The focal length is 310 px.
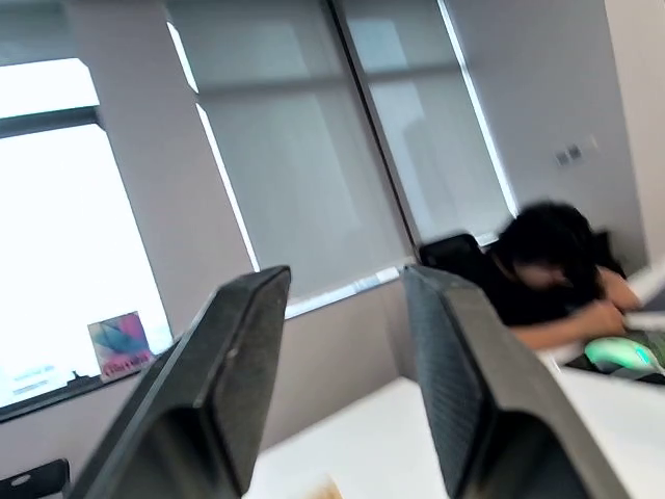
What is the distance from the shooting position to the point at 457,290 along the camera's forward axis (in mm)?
71

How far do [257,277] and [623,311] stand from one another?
3.677 feet

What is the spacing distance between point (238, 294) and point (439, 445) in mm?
58

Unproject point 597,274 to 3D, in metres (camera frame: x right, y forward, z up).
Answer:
(0.768, 0.927, -0.029)

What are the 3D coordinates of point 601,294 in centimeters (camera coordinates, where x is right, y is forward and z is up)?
(75.5, 90.0, -8.4)

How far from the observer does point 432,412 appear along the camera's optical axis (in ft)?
0.249

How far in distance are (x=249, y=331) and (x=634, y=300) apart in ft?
3.858

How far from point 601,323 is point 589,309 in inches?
1.87

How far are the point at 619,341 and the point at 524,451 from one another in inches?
33.13

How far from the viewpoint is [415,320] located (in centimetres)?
8.8

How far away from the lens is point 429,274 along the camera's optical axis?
3.25 inches

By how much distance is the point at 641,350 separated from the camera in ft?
2.027

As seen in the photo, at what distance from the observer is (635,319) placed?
785mm

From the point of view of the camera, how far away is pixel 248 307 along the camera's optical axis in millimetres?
68

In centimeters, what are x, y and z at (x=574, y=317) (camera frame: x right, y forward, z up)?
(62.1, 82.7, -13.7)

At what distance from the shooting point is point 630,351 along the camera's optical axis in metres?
0.623

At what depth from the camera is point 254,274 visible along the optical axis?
0.269 ft
